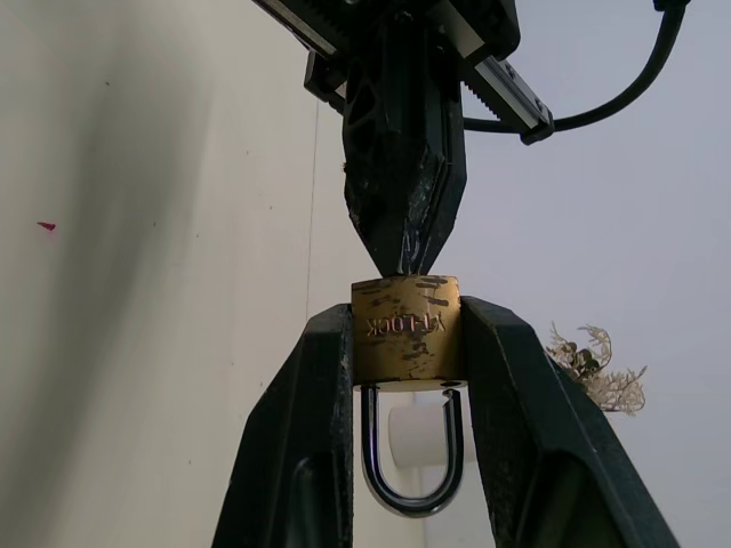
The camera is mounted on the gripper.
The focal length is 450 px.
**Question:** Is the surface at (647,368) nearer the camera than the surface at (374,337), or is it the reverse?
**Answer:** the surface at (374,337)

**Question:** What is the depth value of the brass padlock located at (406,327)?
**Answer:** 3.7 inches

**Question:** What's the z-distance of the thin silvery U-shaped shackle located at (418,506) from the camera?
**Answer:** 3.6 inches

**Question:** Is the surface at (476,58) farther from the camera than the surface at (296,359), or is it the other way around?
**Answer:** the surface at (476,58)

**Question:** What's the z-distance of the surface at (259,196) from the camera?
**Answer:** 13.2 inches

